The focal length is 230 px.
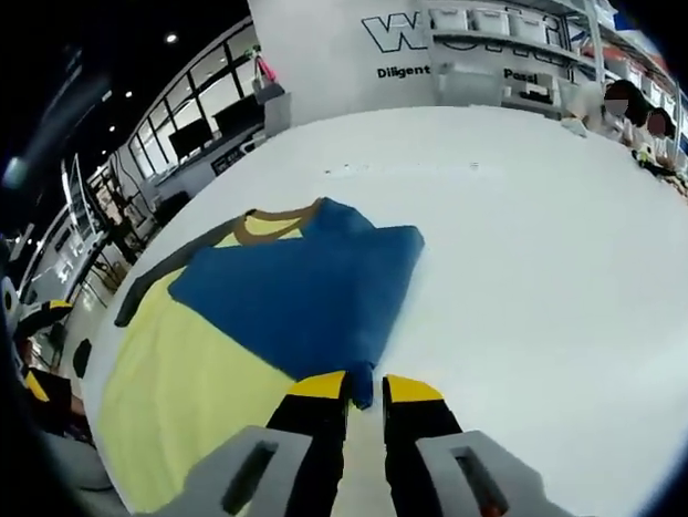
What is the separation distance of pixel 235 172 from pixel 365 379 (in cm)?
68.0

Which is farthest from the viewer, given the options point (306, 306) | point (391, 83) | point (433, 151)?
point (391, 83)

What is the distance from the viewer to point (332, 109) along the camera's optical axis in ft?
7.205

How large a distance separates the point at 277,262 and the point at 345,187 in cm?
15.3

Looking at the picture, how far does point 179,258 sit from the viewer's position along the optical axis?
301 millimetres

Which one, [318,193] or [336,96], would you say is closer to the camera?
[318,193]

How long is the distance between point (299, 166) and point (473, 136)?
362 millimetres

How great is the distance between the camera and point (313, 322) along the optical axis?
0.156 metres

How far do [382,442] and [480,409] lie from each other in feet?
0.189

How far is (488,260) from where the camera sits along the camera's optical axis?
0.533ft

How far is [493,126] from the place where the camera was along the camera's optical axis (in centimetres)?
41.9

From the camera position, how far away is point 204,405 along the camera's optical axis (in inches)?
5.17

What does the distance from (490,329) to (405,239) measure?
0.093 metres

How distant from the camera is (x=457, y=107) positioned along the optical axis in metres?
0.624

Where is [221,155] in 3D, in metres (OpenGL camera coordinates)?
(-1.120, 0.938, -1.765)

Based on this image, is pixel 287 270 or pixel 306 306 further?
pixel 287 270

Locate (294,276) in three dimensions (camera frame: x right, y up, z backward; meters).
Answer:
(-0.042, -0.015, -0.197)

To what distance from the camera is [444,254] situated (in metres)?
0.181

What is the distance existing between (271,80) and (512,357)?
2.701 m

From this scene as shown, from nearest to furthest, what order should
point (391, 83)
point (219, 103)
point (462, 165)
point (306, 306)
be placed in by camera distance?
point (306, 306)
point (462, 165)
point (391, 83)
point (219, 103)

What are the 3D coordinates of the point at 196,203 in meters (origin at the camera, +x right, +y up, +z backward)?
(-0.401, 0.152, -0.528)

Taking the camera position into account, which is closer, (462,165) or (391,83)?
(462,165)

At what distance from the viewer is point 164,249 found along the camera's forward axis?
0.385 m
